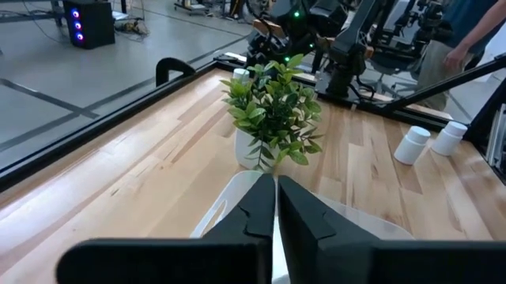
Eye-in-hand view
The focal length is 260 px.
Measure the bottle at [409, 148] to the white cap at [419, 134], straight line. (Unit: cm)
roughly 3.2 cm

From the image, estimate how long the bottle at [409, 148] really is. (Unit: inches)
roughly 3.0 in

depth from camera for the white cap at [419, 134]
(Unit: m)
roughly 0.478 m

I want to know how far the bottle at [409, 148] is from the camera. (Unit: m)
roughly 0.493 m

